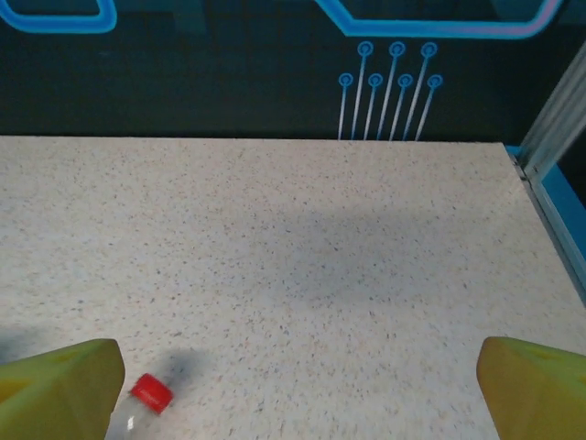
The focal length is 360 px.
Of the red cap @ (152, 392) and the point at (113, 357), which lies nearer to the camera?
point at (113, 357)

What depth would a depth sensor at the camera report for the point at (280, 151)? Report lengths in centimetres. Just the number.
48.1

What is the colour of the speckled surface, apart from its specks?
The speckled surface is a pale off-white colour.

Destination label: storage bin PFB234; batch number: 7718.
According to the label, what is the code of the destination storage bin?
PFB234

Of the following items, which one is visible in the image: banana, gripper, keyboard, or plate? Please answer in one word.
Gripper

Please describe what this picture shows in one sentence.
The picture shows a pale speckled surface in front of a dark panel with blue line designs, with two yellowish gripper fingers at the lower edges and a small object with a red end near the left one.

